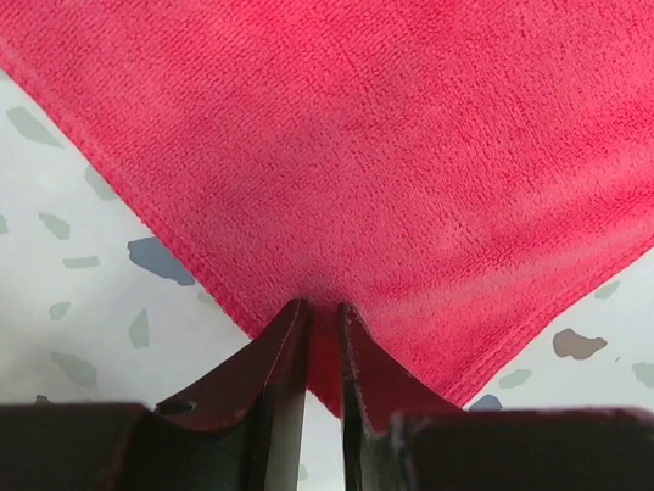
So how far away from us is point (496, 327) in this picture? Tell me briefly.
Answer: Close to 150mm.
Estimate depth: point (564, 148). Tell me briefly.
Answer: About 129mm from the camera.
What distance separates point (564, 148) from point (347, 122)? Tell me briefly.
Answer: 61mm
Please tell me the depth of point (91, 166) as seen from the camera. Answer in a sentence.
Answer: It's roughly 133mm from the lens.
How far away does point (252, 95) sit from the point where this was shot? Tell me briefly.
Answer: Around 125mm.
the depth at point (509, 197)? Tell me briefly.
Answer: Maybe 134mm.
